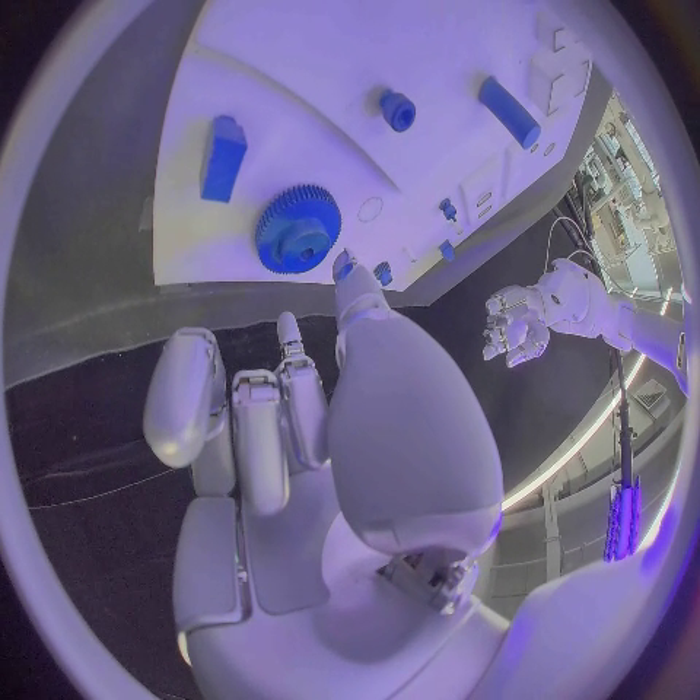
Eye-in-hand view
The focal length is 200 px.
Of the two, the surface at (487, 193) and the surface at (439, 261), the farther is the surface at (439, 261).
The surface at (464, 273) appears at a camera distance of 56.0cm.
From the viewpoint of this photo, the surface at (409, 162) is 10.1cm away.
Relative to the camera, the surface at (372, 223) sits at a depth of 16.3cm.
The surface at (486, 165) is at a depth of 13.2cm.
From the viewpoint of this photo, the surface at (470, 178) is 14.6cm away.
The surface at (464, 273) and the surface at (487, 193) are 45.4cm apart.
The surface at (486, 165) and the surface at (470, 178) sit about 2.2cm from each other.
